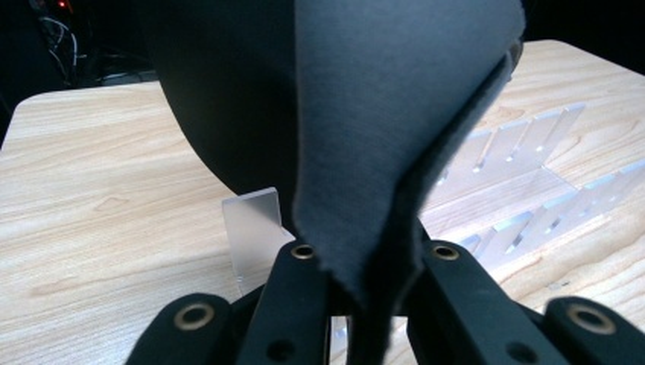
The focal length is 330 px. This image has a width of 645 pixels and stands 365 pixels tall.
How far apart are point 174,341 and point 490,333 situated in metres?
0.051

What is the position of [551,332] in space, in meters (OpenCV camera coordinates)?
(0.040, 0.026, 0.057)

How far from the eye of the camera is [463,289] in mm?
64

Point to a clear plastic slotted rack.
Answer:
(525, 175)

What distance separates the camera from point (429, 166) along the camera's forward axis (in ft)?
0.224

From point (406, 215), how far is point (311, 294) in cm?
2.5

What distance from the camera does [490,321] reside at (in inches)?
2.20

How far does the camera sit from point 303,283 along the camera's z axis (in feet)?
0.223

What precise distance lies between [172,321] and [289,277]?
2.3cm

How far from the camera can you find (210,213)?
1.090ft

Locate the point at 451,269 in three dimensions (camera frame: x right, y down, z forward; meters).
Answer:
(0.027, 0.019, 0.070)

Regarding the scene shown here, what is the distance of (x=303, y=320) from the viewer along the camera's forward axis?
0.058 metres

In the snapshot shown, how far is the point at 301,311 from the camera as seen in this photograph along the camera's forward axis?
0.060 meters

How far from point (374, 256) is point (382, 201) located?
0.012m

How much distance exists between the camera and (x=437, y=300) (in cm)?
6.4
